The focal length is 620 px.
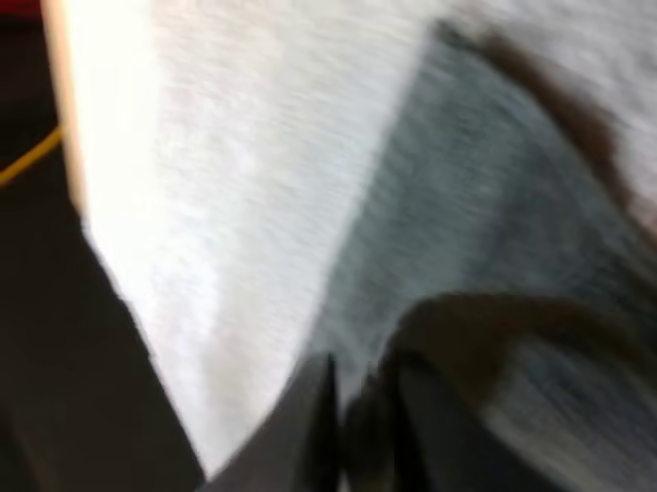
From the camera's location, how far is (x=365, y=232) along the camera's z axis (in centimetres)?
24.1

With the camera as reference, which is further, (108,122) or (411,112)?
(108,122)

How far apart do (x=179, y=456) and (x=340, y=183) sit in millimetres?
952

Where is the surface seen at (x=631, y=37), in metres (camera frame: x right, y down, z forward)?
(0.059, -0.044, 0.126)

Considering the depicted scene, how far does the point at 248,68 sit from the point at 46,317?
881 millimetres

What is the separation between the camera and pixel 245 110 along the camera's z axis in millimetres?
285

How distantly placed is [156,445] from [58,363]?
0.698ft

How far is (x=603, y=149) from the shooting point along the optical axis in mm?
141

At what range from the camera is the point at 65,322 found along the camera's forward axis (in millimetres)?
1022

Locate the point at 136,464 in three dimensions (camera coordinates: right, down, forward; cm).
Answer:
(-33.1, 34.7, 104.2)

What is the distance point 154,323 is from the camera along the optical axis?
63.6 centimetres

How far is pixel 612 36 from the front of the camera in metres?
0.130

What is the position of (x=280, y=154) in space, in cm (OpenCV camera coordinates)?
(-2.4, -4.4, 27.3)

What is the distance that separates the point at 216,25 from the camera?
0.277 meters

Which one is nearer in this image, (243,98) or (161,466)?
(243,98)

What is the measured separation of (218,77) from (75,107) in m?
0.331

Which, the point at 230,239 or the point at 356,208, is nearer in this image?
the point at 356,208

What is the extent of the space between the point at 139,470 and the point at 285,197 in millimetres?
901

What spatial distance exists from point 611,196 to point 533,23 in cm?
4.4

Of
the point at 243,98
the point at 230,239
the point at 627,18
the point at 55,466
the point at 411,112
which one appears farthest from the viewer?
the point at 55,466

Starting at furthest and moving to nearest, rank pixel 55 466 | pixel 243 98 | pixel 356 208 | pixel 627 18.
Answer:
pixel 55 466
pixel 243 98
pixel 356 208
pixel 627 18

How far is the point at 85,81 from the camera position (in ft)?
1.649

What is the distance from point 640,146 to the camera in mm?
134
